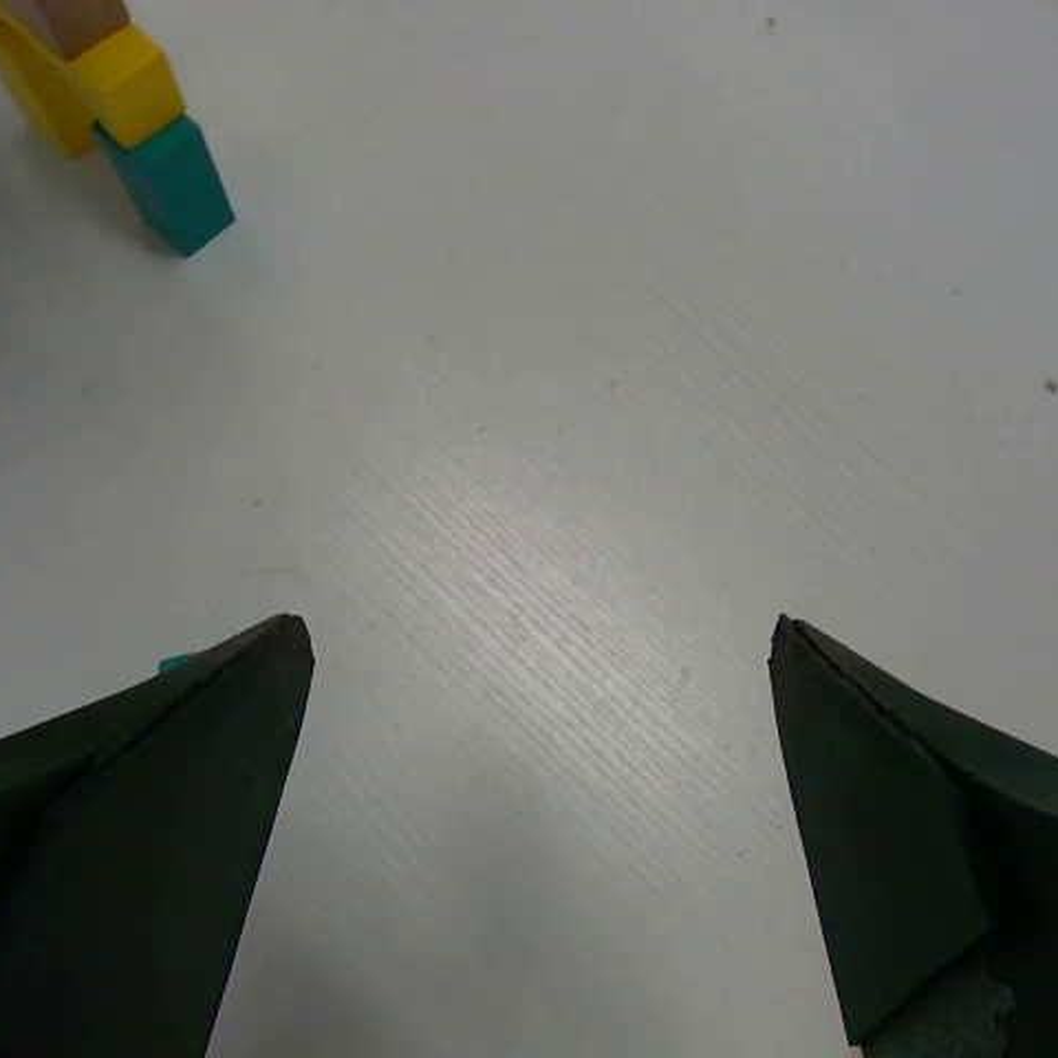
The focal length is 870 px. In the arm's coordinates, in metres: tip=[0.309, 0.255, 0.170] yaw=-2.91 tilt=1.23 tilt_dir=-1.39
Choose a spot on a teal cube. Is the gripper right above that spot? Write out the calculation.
Teal cube: pixel (170, 181)
Going straight down, the gripper lands at: (495, 737)
Offset right in the image ≈ -0.119 m
Offset up in the image ≈ 0.178 m
Image right, in the arm's axes = (cos(yaw), sin(yaw)) = (cos(-2.91), sin(-2.91)) = (-0.973, -0.230)
Image up, in the arm's axes = (-sin(yaw), cos(yaw)) = (0.230, -0.973)
Move = offset right × image right + offset up × image up = -0.119 × (-0.973, -0.230) + 0.178 × (0.230, -0.973) = (0.157, -0.146) m
New position = tip + move = (0.309, 0.255) + (0.157, -0.146) = (0.466, 0.109) m
Distance to move = √(0.157² + (-0.146)²) = 0.214 m
Lined up (within 0.02 m)? 0.214 ≥ 0.02, so no
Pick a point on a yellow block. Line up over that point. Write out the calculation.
Yellow block: pixel (49, 100)
Going straight down, the gripper lands at: (495, 737)
Offset right in the image ≈ -0.167 m
Offset up in the image ≈ 0.214 m
Image right, in the arm's axes = (cos(yaw), sin(yaw)) = (cos(-2.91), sin(-2.91)) = (-0.973, -0.230)
Image up, in the arm's axes = (-sin(yaw), cos(yaw)) = (0.230, -0.973)
Move = offset right × image right + offset up × image up = -0.167 × (-0.973, -0.230) + 0.214 × (0.230, -0.973) = (0.212, -0.170) m
New position = tip + move = (0.309, 0.255) + (0.212, -0.170) = (0.521, 0.085) m
Distance to move = √(0.212² + (-0.170)²) = 0.272 m
Lined up to begin with (within 0.02 m)? 0.272 ≥ 0.02, so no
